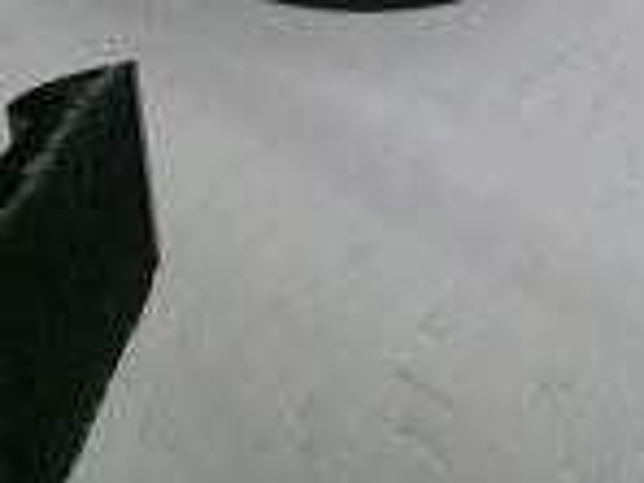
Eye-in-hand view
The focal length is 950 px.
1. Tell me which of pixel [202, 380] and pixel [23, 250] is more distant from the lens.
Pixel [202, 380]
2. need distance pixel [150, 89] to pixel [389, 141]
Around 5.7 centimeters
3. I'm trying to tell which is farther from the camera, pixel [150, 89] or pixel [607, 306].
Pixel [150, 89]
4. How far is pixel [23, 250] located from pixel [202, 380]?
Around 10.0 centimeters
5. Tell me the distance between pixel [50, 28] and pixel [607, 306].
Around 14.6 centimeters
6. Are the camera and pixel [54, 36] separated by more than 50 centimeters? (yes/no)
No
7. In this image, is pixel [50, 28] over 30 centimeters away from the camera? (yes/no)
No
